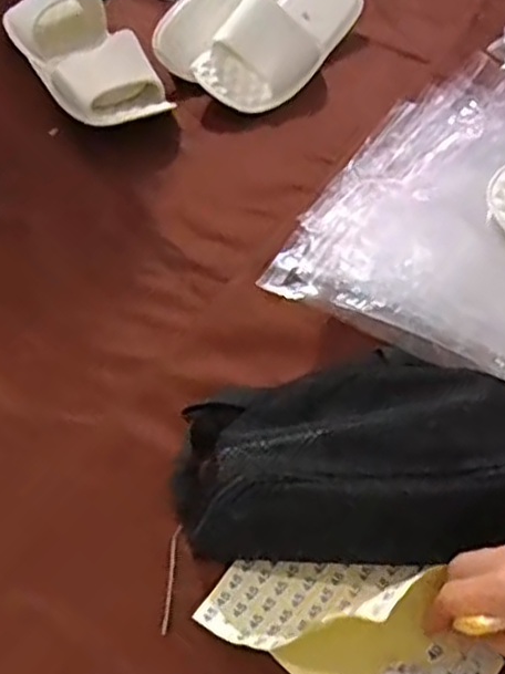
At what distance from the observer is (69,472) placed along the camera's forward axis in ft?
1.912

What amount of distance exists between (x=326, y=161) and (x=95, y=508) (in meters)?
0.408

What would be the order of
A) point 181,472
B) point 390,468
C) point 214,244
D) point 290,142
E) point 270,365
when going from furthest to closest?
point 290,142, point 214,244, point 270,365, point 181,472, point 390,468

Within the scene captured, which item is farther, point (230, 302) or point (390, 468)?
point (230, 302)

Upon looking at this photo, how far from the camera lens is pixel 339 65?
831 millimetres

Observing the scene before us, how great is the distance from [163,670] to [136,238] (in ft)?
1.245

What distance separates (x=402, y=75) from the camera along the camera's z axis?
83.2 cm

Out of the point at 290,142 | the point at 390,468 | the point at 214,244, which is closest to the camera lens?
the point at 390,468

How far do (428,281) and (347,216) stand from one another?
3.96 inches

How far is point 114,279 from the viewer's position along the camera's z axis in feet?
2.247

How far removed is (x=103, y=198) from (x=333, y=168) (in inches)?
9.05

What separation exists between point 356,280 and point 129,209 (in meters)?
0.245

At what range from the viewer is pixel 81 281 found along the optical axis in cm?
68.4

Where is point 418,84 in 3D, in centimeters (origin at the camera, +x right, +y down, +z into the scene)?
(18.2, -27.7, 81.8)

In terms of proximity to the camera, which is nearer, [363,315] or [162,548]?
[162,548]

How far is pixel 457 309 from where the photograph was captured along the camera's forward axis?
58.6 cm

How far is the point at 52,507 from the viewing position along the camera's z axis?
56.7 centimetres

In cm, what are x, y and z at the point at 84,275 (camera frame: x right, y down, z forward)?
(-15.3, -5.7, 68.8)

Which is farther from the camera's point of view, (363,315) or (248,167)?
(248,167)

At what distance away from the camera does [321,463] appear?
517 millimetres

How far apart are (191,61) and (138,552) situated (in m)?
0.530

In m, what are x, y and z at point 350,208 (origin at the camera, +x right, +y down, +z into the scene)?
(0.087, -0.114, 0.661)

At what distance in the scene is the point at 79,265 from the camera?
697 mm
